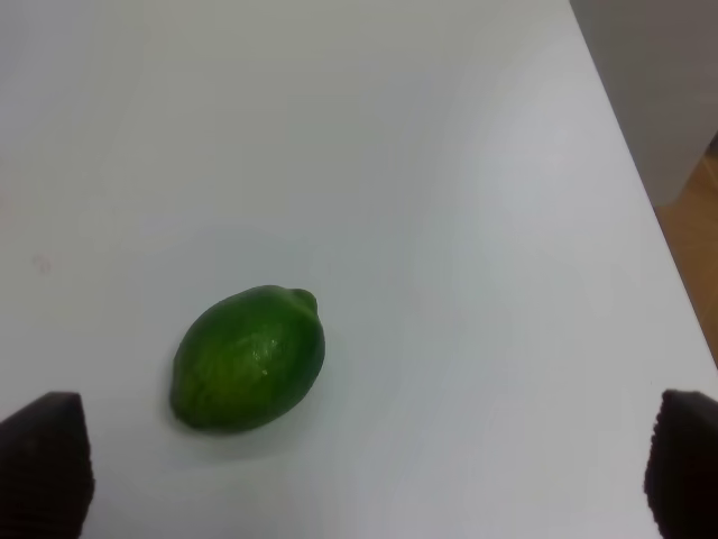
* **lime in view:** 1
